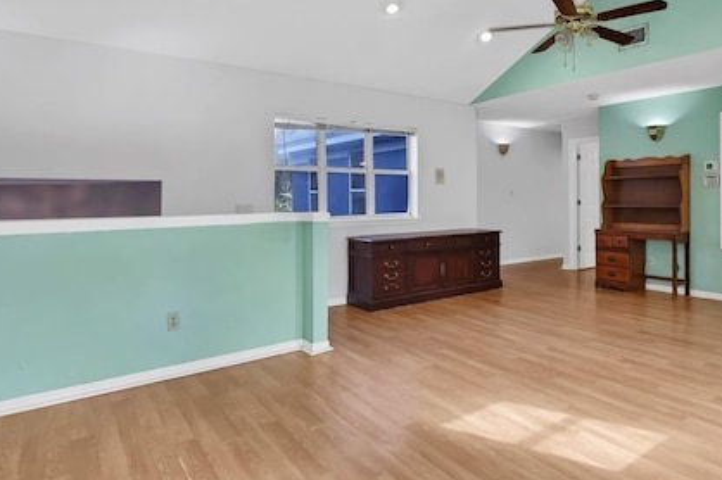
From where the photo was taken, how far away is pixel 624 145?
6.18 metres

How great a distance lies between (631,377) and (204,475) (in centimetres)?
266

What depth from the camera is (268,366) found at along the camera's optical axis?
3870 millimetres

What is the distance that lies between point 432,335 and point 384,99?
3122 millimetres

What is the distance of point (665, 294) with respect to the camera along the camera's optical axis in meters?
5.73

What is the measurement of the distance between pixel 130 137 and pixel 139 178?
0.38 metres

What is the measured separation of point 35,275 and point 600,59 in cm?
528

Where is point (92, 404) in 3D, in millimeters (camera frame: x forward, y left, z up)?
(3356, 1616, -998)

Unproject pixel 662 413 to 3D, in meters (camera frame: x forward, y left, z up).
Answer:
(2.64, -1.74, -1.00)

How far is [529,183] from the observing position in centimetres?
872

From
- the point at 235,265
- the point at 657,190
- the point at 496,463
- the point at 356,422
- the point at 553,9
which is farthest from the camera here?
the point at 657,190

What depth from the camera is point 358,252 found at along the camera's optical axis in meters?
5.64

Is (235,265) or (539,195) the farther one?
(539,195)

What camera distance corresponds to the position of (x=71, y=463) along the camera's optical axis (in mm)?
2635

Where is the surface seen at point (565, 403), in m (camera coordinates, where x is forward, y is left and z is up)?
(2.86, -1.25, -0.98)

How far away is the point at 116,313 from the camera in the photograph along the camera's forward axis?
11.7 feet

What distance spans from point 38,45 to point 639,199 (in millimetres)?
6790

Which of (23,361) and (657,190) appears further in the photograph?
(657,190)

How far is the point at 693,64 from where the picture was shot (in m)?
4.30

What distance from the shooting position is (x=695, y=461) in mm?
2161

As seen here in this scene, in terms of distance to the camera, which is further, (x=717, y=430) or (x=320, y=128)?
(x=320, y=128)

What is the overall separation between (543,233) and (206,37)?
695 cm

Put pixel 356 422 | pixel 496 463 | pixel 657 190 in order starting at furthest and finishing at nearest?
pixel 657 190 > pixel 356 422 > pixel 496 463
